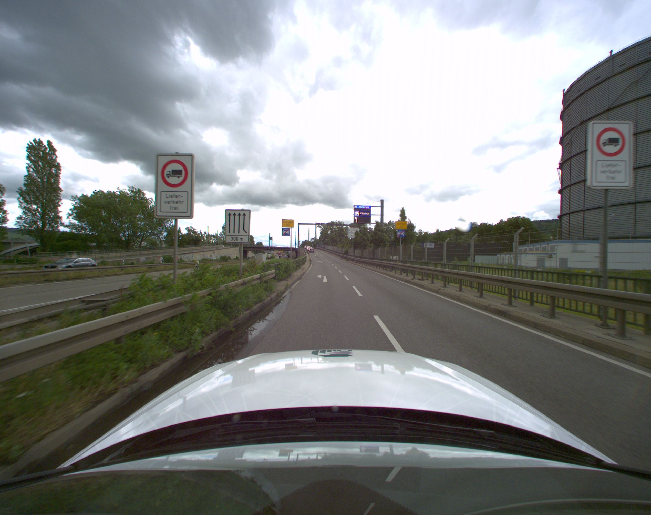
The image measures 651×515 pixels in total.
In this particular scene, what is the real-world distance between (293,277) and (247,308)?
31.3 ft

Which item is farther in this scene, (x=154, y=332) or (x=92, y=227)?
(x=92, y=227)

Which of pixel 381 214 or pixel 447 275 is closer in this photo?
pixel 447 275

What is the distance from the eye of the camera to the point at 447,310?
697cm

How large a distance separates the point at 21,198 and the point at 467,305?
66.1 m

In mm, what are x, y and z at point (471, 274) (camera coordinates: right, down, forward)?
(5147, 594, 8670)

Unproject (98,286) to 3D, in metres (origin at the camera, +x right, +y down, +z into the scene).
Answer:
(-12.35, 1.53, 13.73)

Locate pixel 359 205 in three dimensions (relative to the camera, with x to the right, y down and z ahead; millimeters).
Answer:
(4656, -6910, 33623)

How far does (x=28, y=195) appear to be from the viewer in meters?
41.3

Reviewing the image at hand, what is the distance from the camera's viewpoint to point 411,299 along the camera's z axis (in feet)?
28.5

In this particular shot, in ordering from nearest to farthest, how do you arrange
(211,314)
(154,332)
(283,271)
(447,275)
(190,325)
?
(154,332), (190,325), (211,314), (447,275), (283,271)

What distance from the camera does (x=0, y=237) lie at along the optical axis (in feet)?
135

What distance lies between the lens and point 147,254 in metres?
49.4

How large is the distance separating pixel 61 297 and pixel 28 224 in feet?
166

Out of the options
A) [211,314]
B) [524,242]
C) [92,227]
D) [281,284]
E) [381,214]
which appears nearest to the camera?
[211,314]

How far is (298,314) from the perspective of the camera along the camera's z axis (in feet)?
21.6

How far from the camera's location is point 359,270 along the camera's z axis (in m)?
23.9

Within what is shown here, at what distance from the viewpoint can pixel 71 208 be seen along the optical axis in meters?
47.1

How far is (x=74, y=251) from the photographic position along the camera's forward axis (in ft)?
165

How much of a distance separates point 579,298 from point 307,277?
14.6m

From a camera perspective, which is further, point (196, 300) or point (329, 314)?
point (329, 314)

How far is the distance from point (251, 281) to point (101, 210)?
62.3 m

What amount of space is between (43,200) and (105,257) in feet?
40.9
